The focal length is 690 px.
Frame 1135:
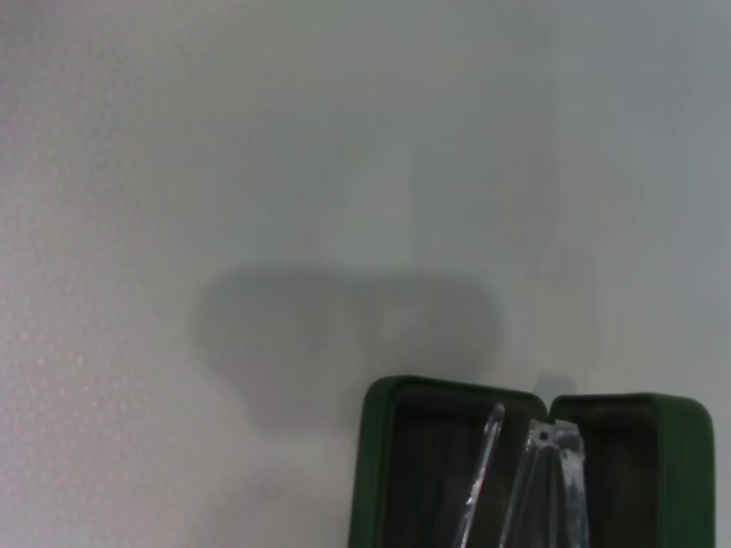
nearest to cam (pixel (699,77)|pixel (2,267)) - Pixel (2,267).
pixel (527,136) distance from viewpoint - 29.9 cm.
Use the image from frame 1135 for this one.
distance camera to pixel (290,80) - 23.9 cm.
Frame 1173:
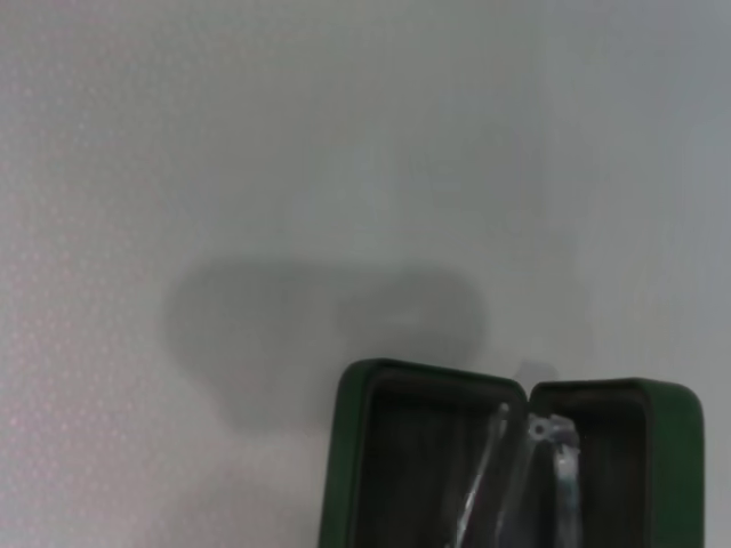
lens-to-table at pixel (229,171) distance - 21.4 cm.
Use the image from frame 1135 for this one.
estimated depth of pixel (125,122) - 20.7 cm.
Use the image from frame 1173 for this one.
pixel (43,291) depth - 18.3 cm.
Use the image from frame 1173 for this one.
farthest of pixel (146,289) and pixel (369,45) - Pixel (369,45).
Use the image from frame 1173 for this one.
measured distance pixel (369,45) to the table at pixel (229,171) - 7.8 cm.
